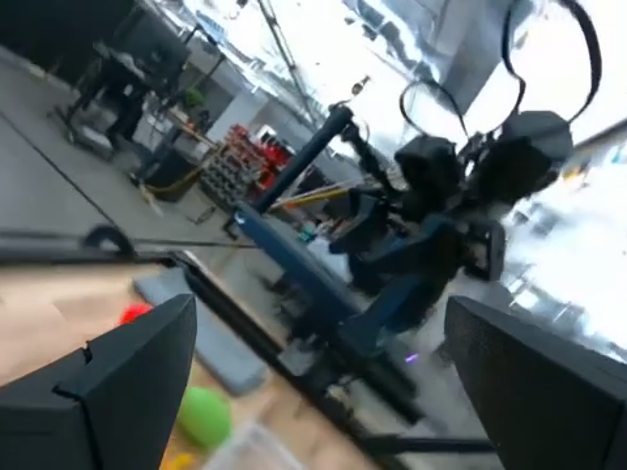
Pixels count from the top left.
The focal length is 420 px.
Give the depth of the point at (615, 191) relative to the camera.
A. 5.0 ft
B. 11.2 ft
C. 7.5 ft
B
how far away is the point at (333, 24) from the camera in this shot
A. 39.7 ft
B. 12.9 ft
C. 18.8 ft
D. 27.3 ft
B
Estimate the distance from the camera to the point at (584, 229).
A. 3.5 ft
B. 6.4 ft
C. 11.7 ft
C
